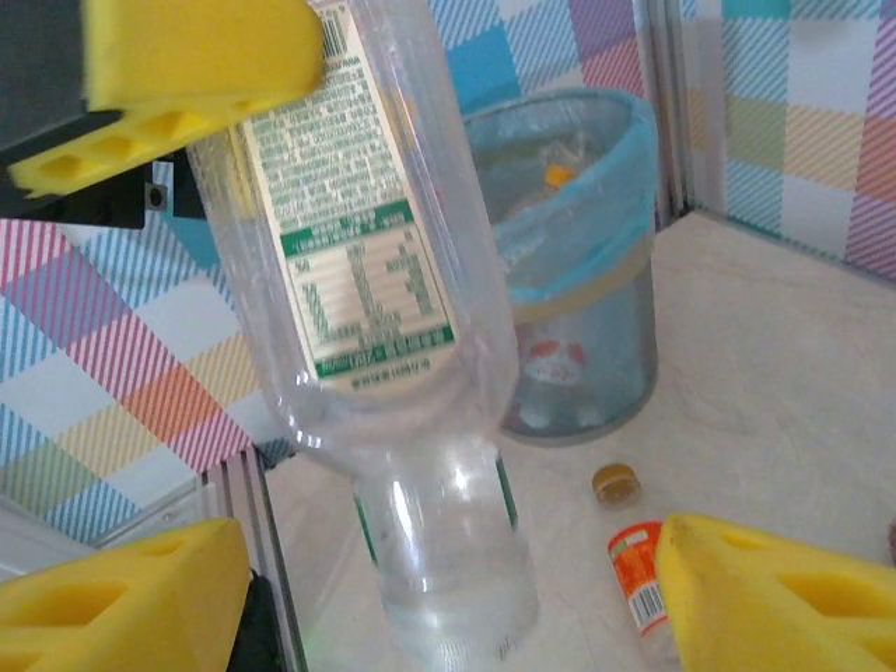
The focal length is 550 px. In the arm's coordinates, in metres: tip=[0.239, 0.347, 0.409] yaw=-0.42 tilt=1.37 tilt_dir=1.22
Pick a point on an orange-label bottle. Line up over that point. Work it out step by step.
Orange-label bottle: at (633, 546)
Where the gripper would land: below the image
Error right in the image ≈ 0.041 m
Error up in the image ≈ 0.178 m
Image right, in the arm's axes = (cos(yaw), sin(yaw)) = (cos(-0.42), sin(-0.42)) = (0.913, -0.408)
Image up, in the arm's axes = (-sin(yaw), cos(yaw)) = (0.408, 0.913)
Move = error right · image right + error up · image up = 0.041 · (0.913, -0.408) + 0.178 · (0.408, 0.913) = (0.110, 0.146) m
Goal = tip + move = (0.239, 0.347) + (0.110, 0.146) = (0.349, 0.493) m
Length of the move = √(0.110² + 0.146²) = 0.183 m
Lined up already (within 0.02 m)? 0.183 ≥ 0.02, so no
